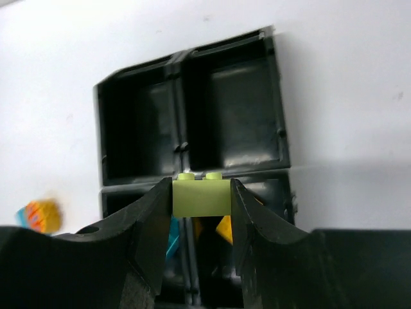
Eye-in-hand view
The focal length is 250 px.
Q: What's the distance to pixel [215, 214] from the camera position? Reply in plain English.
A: The depth is 13.6 cm.
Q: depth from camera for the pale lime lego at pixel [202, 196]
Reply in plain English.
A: The depth is 13.5 cm.
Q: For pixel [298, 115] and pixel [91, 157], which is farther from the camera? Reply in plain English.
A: Pixel [91, 157] lies farther out.
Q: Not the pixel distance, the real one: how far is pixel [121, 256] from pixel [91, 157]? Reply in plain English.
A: Best guess: 41.8 cm.
